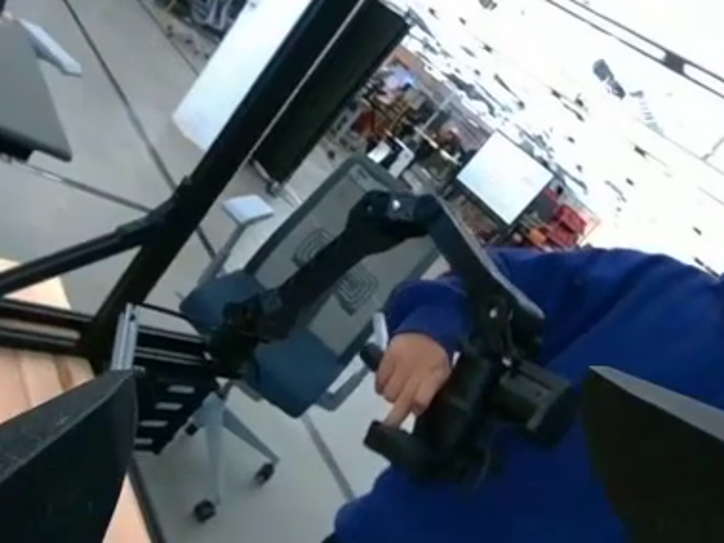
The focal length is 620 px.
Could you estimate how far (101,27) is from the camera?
5.110m

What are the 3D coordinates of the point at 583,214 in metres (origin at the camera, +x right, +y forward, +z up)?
(1.454, 4.236, 0.375)

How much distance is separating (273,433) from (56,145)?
5.603 feet

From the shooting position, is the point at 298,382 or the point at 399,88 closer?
the point at 298,382

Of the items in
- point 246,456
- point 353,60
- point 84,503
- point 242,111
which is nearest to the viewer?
point 84,503

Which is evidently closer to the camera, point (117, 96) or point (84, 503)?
point (84, 503)

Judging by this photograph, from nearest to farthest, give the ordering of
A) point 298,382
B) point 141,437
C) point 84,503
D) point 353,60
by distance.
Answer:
point 84,503 → point 141,437 → point 298,382 → point 353,60

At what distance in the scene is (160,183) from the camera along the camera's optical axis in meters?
3.637

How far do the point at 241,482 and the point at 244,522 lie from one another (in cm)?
17.5

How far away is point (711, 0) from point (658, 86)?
51.8cm

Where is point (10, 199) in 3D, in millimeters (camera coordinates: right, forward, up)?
(-1494, 2494, 309)

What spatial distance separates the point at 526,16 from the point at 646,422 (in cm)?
490.1

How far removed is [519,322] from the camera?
57.5 cm

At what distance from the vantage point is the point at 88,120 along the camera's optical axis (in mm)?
3597

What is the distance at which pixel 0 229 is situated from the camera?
2.299 m

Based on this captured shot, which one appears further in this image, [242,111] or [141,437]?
[141,437]

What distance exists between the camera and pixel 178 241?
75.8 cm

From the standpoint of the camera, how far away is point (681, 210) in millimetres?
3949

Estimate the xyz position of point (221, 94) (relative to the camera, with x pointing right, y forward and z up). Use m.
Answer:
(-1.067, 4.629, 1.341)

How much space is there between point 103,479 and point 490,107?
4.797 m

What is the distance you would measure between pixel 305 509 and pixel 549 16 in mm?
3706

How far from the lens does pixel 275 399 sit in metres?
1.819

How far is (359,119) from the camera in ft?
16.962
